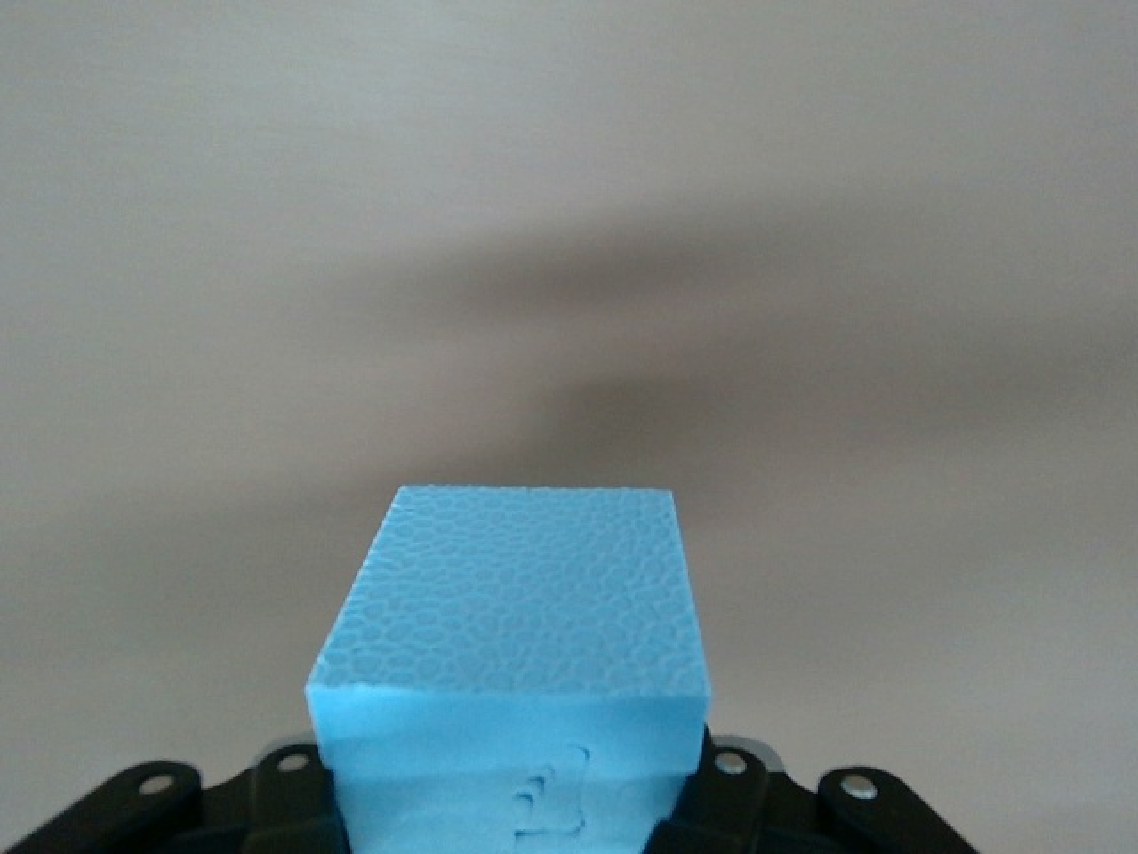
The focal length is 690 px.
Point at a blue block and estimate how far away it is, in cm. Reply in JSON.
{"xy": [507, 692], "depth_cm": 10.4}
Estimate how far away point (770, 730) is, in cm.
36.9
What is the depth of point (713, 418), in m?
0.30
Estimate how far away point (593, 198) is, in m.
0.26
